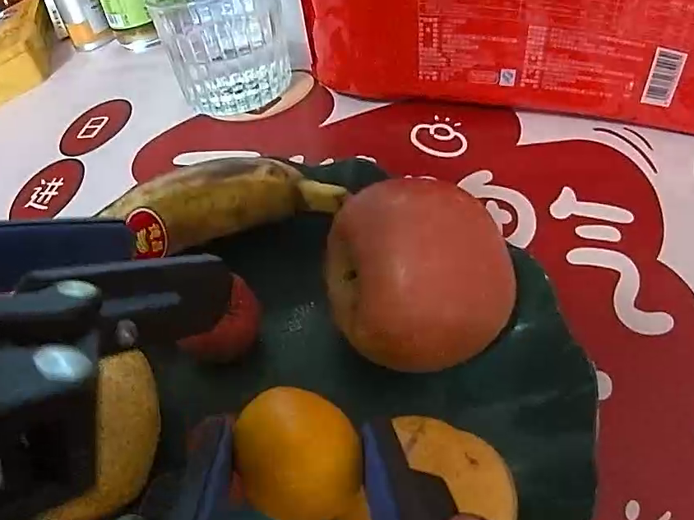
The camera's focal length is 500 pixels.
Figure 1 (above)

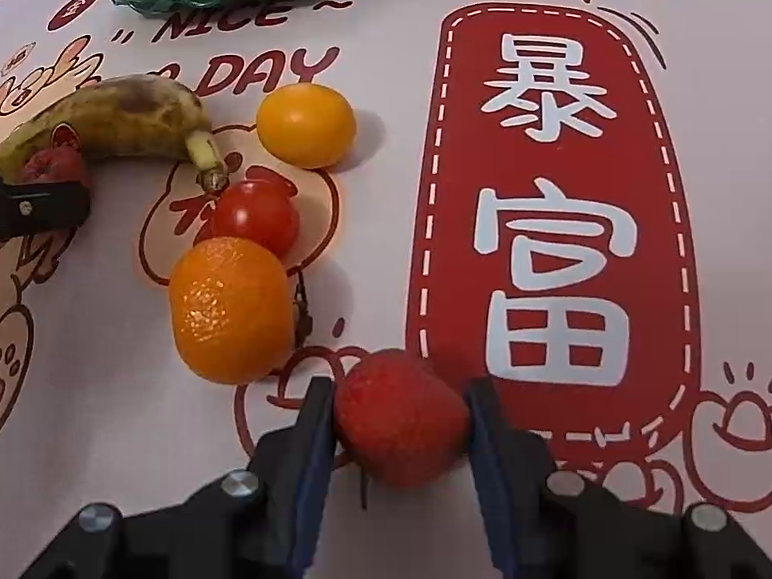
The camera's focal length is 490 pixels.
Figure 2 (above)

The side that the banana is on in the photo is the left.
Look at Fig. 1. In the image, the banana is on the left.
